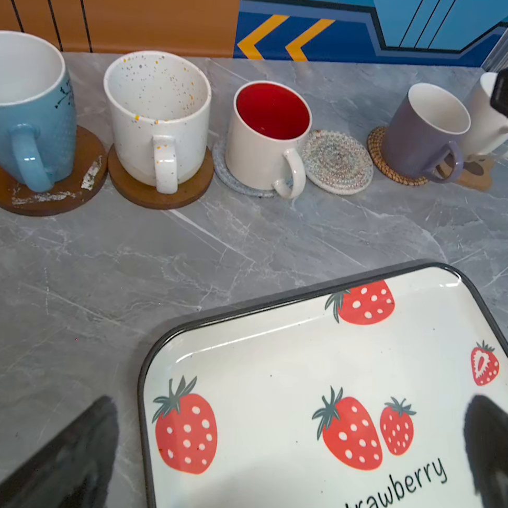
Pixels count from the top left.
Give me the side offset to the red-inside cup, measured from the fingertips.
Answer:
0.019 m left or so.
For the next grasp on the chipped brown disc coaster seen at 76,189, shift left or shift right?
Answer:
Should be left.
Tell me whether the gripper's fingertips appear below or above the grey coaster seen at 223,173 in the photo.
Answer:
In the photo, the gripper's fingertips are below the grey coaster seen at 223,173.
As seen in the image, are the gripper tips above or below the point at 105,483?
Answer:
In the image, the gripper tips are above the point at 105,483.
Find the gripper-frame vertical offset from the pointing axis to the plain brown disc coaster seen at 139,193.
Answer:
The TCP, moving up or down in the gripper's frame to center on the plain brown disc coaster seen at 139,193, needs to go 0.053 m down.
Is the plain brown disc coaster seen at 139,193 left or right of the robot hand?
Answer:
Going by the photo, left.
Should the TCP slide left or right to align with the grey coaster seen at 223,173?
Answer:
It's left for the grey coaster seen at 223,173.
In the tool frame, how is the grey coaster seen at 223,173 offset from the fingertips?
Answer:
In the end effector's own frame, reaching the grey coaster seen at 223,173 takes a move of 0.076 m left, 0.054 m down and 0.325 m forward.
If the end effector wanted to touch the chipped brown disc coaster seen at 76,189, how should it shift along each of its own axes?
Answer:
Go 0.206 m left, 0.044 m down and 0.259 m forward.
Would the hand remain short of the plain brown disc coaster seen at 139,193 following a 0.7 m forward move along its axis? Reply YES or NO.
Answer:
NO
